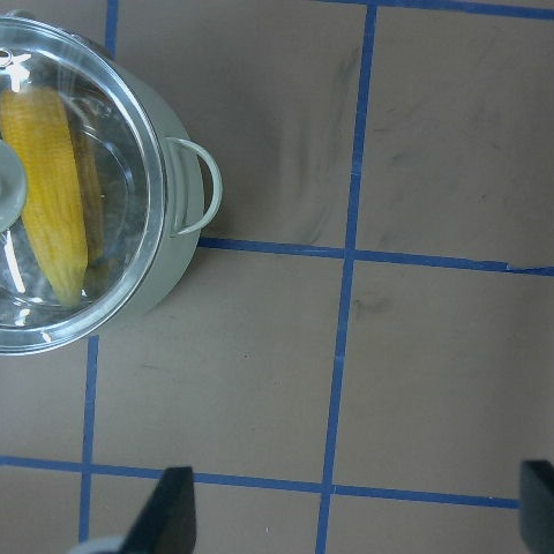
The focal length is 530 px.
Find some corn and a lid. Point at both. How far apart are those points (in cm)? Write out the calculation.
Corn: pixel (31, 115), depth ≈ 41.3 cm
Lid: pixel (52, 170), depth ≈ 41.1 cm
Gap in the image plane ≈ 4.6 cm
Depth gap = 41.3 - 41.1 = 0.2 cm
Total distance = √(gap in the image plane² + depth gap²) = √(4.6² + 0.2²) = 4.6 cm
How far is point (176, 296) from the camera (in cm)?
52.3
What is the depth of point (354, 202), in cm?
51.3
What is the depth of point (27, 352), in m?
0.39
